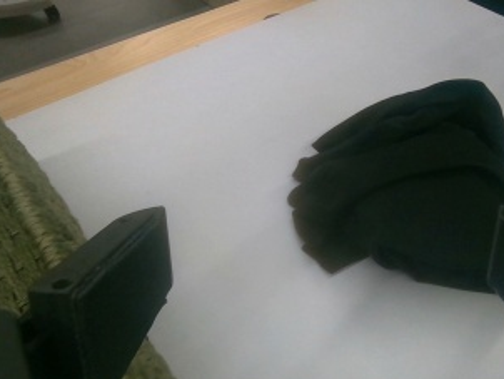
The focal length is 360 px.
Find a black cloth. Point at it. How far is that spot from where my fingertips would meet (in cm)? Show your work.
Where the fingertips would meet: pixel (323, 224), depth: about 11.4 cm
Black cloth: pixel (408, 179), depth: about 24.0 cm
Ahead = object depth - fingertip depth = 24.0 - 11.4 = 12.6 cm
Right of the fingertips: about 6.7 cm
Down from the fingertips: about -2.1 cm
Distance = sqrt(ahead^2 + right^2 + down^2) = sqrt(12.6^2 + 6.7^2 + (-2.1)^2) = 14.4 cm
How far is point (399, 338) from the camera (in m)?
0.236
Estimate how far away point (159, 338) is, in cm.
22.7
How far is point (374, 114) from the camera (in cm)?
27.6
